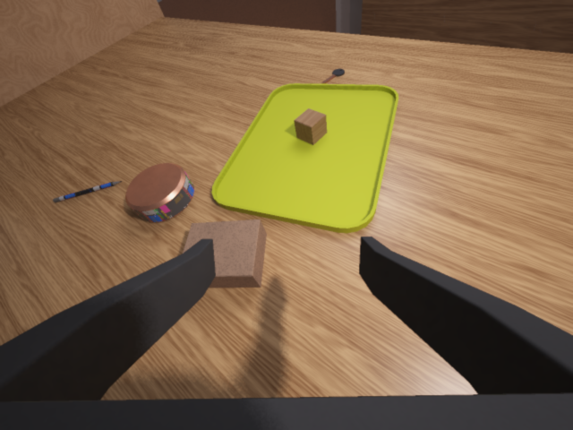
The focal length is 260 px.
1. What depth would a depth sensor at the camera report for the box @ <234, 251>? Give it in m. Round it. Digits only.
0.27
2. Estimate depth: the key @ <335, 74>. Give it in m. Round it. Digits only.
0.49
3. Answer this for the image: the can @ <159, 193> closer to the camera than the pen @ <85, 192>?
Yes
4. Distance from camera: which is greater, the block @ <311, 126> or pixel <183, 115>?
pixel <183, 115>
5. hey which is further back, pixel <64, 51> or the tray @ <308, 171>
pixel <64, 51>
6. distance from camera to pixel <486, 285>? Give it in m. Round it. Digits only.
0.24
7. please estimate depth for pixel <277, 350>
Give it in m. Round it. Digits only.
0.24
